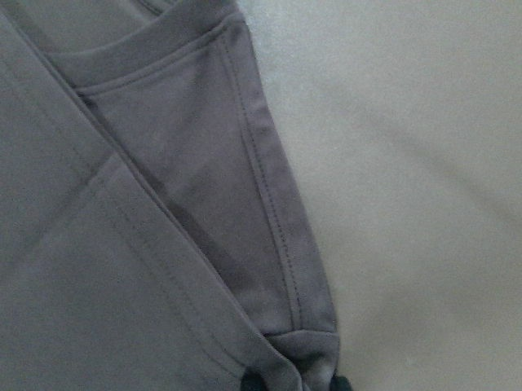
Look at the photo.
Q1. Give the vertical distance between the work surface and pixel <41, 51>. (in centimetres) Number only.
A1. 0

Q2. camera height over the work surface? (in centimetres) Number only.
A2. 16

